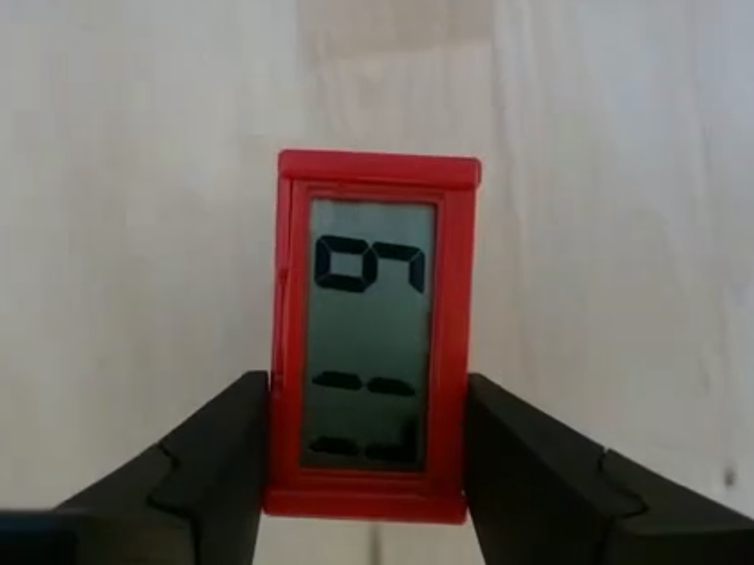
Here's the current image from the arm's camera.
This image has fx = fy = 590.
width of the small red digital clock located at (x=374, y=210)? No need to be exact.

3 centimetres

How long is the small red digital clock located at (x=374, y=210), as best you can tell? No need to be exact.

6 centimetres

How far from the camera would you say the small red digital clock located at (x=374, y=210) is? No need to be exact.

10 centimetres

